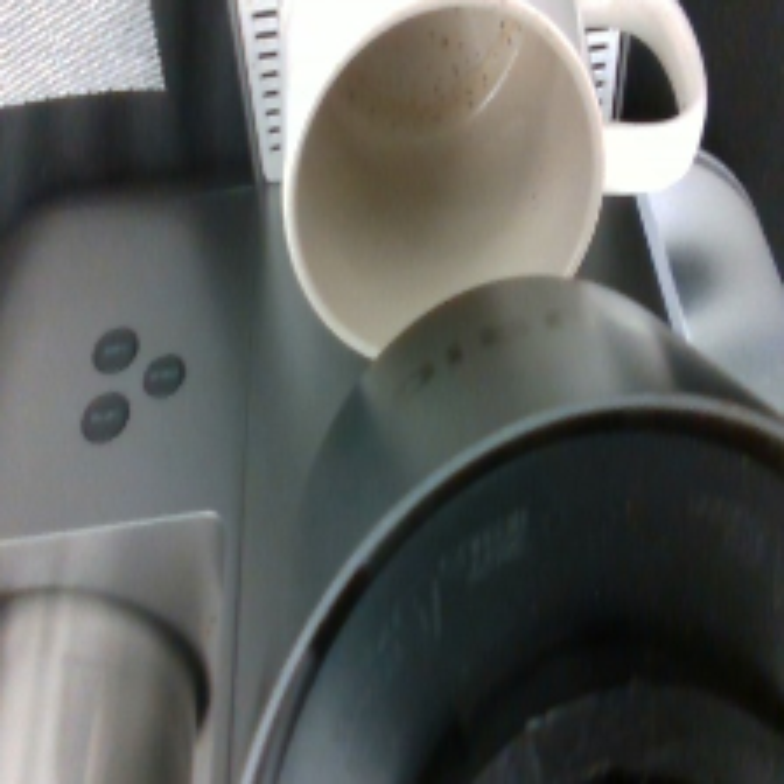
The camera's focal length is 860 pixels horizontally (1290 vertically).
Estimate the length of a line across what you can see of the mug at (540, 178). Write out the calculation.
True size ≈ 12.0 cm
Edge pixels: (285, 178), (680, 178)
Size in pixels = 680 - 285 = 395 px
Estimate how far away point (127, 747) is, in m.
0.286
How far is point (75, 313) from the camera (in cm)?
32.8
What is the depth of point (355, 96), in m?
0.324
